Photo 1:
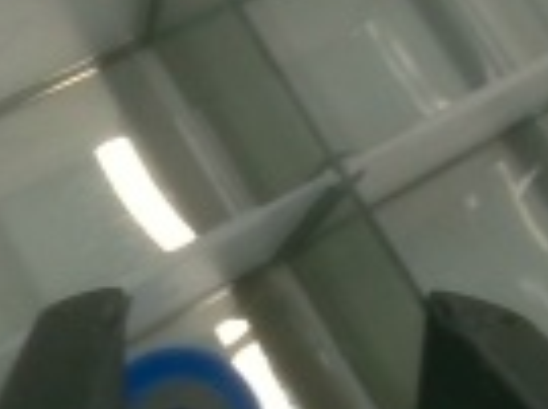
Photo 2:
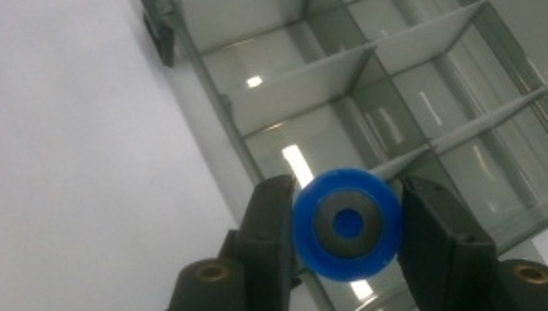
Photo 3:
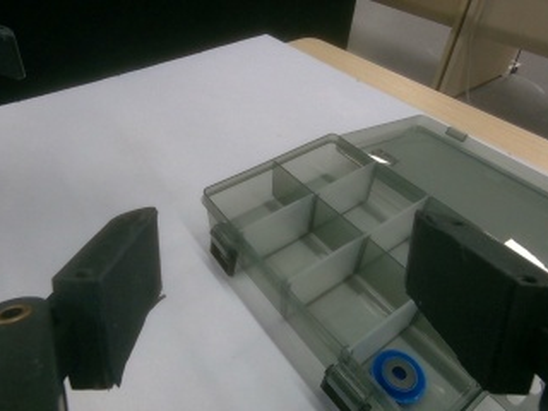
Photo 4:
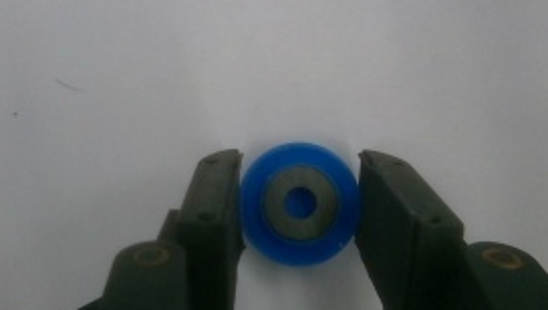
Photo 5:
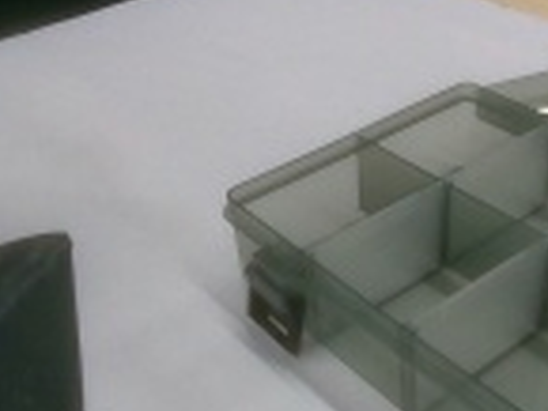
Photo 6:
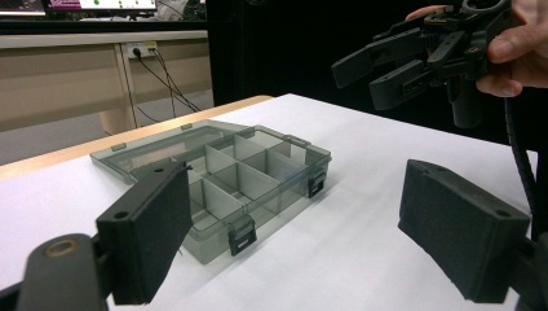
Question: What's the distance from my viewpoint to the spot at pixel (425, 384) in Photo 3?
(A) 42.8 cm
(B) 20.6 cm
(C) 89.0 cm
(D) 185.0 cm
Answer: (B) 20.6 cm

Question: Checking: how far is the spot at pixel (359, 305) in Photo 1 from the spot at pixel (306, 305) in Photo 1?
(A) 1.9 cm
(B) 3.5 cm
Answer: (A) 1.9 cm

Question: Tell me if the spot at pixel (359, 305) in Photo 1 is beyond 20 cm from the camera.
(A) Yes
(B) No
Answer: (B) No

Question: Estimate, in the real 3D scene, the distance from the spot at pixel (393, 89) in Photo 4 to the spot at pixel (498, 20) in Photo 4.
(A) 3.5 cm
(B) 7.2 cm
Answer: (A) 3.5 cm

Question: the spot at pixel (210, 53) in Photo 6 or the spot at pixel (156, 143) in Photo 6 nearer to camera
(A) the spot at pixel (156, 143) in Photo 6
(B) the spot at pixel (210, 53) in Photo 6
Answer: (A) the spot at pixel (156, 143) in Photo 6

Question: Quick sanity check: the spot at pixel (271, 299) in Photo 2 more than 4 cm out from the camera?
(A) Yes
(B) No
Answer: (A) Yes

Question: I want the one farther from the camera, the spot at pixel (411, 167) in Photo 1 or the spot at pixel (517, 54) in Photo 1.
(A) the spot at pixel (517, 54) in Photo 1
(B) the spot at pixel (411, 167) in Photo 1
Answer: (A) the spot at pixel (517, 54) in Photo 1

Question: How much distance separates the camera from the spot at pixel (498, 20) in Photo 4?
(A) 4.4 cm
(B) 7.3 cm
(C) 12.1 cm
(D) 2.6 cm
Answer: (C) 12.1 cm

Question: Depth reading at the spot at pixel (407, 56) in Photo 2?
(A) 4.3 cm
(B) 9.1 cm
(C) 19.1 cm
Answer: (C) 19.1 cm

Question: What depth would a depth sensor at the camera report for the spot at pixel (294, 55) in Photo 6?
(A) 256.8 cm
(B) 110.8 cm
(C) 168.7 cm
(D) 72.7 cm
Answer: (B) 110.8 cm

